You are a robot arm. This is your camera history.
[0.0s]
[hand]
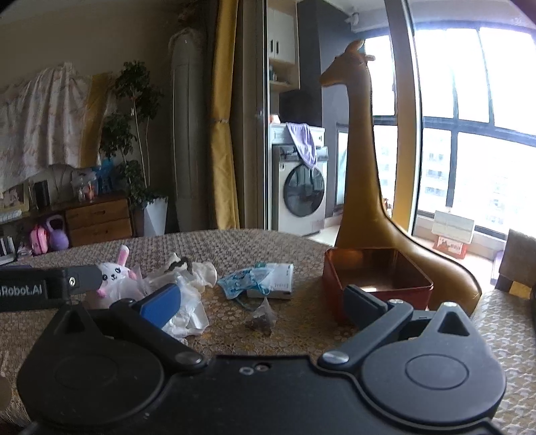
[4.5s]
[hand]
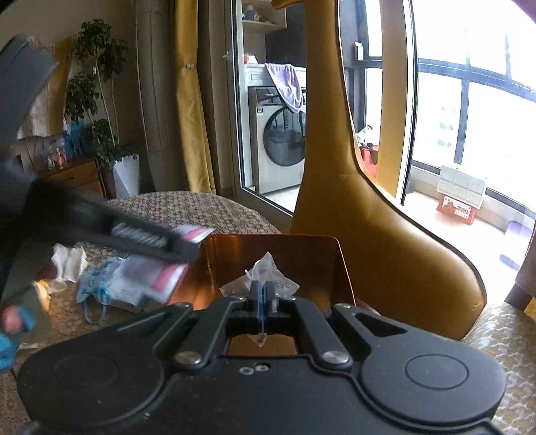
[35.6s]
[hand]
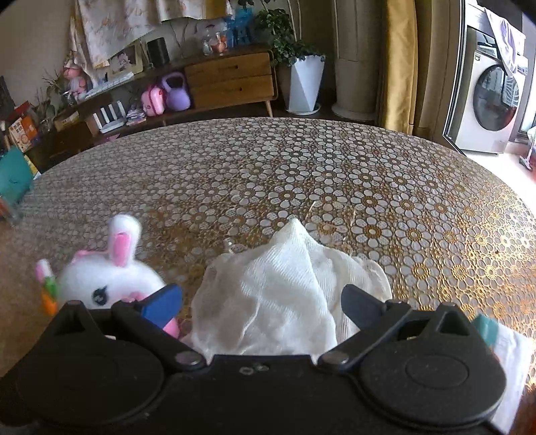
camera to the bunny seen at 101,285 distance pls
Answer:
Approximately 5.5 inches.
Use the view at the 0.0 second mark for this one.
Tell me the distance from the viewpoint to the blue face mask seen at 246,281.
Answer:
Approximately 18.6 inches.
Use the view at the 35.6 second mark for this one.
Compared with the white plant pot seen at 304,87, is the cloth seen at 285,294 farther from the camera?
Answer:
No.
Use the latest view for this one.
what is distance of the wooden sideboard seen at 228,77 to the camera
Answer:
Approximately 48.4 inches.
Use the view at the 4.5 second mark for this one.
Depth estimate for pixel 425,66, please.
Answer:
Approximately 57.4 inches.
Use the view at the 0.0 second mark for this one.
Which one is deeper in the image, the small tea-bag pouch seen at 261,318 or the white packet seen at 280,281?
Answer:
The white packet.
